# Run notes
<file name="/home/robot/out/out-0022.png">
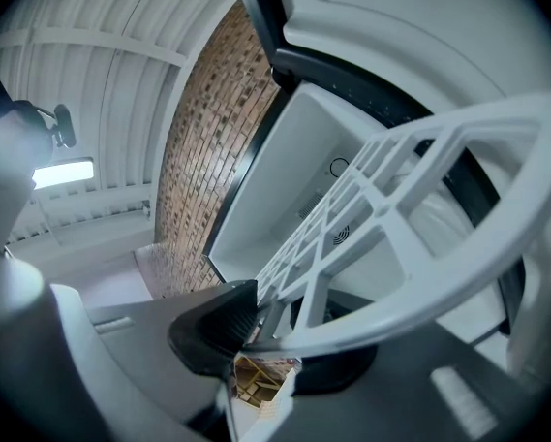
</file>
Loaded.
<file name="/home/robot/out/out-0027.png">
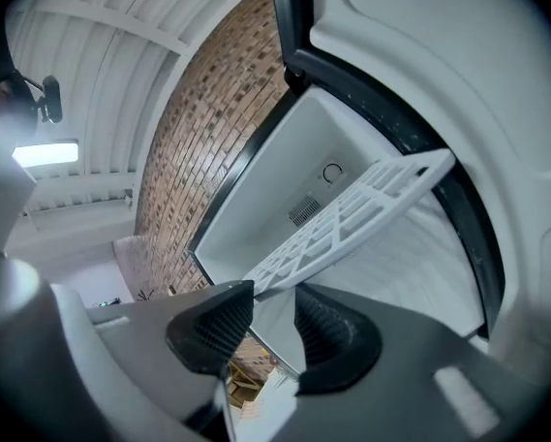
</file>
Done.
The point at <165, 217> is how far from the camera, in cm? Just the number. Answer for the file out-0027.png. 101.4
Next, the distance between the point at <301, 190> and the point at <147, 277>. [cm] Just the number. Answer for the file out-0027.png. 253.4
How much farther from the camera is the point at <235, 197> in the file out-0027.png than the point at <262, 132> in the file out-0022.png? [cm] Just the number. 5.4
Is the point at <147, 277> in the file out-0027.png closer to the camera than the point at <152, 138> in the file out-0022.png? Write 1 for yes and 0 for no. 0
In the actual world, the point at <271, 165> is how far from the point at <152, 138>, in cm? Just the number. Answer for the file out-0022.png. 186.1
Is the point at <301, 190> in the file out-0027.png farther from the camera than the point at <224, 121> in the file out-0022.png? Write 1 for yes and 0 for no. 0
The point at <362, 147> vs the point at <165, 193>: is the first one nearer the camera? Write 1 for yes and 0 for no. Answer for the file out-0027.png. 1
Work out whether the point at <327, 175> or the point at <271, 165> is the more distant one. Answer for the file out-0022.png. point at <327, 175>
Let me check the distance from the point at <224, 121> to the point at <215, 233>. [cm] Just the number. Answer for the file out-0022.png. 65.1
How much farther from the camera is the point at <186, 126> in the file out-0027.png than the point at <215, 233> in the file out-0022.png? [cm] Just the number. 43.4
